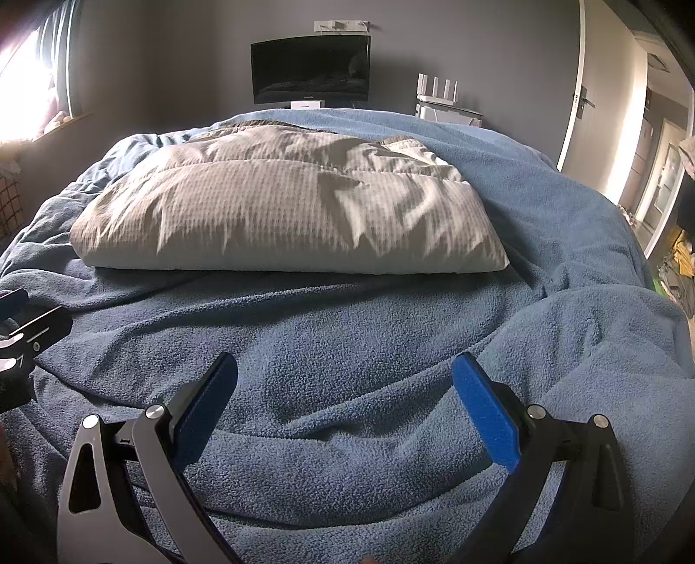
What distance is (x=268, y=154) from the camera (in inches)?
11.25

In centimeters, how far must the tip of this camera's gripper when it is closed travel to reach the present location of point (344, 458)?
8.1

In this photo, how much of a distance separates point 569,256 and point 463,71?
154.2 cm

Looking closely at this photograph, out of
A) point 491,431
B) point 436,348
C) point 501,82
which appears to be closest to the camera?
point 491,431

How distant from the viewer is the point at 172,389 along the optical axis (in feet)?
0.600

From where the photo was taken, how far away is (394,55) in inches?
44.60

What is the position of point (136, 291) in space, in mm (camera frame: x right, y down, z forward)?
(-263, 13, 256)

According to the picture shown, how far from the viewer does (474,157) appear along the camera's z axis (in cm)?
37.7

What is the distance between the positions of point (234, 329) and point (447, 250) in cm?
22.3

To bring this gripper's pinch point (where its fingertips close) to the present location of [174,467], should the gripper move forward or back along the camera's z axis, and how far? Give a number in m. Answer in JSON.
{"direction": "back", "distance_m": 0.086}

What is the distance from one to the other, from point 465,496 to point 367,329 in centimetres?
16.3

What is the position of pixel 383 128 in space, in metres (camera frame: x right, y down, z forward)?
(0.081, -0.338, 0.517)

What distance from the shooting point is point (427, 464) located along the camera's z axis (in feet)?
0.439

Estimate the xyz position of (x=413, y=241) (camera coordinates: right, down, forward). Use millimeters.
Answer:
(65, -39, 253)

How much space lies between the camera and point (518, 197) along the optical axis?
0.335 metres

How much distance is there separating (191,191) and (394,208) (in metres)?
0.226

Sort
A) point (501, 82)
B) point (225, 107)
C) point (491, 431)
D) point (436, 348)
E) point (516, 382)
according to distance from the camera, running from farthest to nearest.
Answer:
point (225, 107) > point (501, 82) > point (436, 348) > point (516, 382) > point (491, 431)

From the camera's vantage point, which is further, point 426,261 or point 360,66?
point 360,66

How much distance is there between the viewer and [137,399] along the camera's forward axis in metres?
0.168

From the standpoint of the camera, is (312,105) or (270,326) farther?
(312,105)

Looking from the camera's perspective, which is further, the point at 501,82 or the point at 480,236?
the point at 501,82

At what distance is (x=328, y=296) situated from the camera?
0.853 feet

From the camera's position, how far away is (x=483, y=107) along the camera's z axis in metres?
1.232

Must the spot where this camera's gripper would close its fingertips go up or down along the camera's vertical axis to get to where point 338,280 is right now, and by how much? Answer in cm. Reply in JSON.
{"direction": "up", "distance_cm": 3.7}

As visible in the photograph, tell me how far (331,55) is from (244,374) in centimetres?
161.4

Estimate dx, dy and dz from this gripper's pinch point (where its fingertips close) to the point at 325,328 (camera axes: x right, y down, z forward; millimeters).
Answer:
(-20, 6, 107)

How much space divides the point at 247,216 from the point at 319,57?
4.876 ft
